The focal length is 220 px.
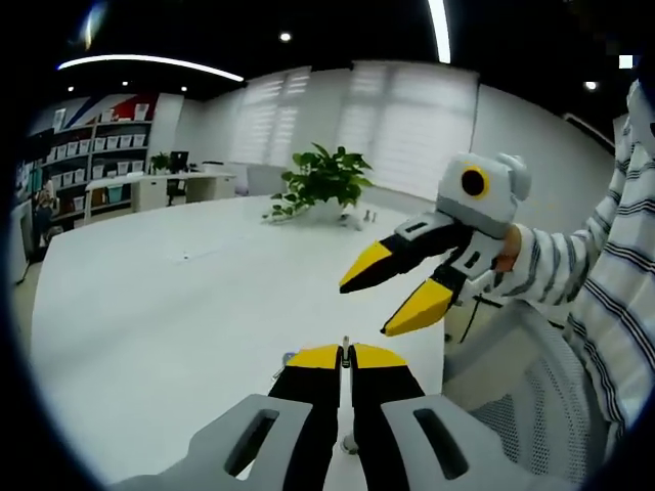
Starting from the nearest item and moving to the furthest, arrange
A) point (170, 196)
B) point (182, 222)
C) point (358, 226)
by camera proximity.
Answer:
point (182, 222) → point (358, 226) → point (170, 196)

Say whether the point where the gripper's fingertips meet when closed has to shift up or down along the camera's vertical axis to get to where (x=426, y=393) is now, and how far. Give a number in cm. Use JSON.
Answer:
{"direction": "down", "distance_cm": 13.8}

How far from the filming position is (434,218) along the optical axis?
191mm

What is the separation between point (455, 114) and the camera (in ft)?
6.21

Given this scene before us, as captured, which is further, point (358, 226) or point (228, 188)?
point (228, 188)

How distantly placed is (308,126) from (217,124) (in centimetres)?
261.8

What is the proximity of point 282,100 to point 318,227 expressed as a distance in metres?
3.13

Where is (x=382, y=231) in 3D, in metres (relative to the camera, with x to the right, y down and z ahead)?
(0.203, -0.094, 1.070)

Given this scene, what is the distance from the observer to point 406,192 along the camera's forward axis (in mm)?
2379

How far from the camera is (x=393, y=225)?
4.226ft

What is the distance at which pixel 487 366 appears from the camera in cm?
23.9

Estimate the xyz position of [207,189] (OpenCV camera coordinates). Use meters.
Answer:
(-2.032, -0.918, 2.725)

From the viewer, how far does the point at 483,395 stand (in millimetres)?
214

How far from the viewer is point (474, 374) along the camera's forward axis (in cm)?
25.3

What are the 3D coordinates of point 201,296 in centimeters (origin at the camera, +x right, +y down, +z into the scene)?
(-25.6, 8.3, 32.9)

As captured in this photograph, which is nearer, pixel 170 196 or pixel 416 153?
pixel 416 153

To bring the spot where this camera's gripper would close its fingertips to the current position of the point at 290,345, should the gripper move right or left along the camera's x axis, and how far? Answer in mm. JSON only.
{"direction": "left", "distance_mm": 78}

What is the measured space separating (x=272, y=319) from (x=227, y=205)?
0.90 m

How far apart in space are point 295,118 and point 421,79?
6.228ft

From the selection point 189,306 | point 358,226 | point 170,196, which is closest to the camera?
point 189,306

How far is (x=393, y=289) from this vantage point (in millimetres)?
511

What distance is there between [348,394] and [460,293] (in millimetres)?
187

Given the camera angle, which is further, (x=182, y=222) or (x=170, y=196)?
(x=170, y=196)

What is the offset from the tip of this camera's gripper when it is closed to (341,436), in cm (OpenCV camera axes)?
(-0.4, 13.9, 5.1)

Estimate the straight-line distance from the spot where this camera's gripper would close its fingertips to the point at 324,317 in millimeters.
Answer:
260

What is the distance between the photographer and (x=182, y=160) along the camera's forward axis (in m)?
2.66

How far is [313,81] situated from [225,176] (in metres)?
1.96
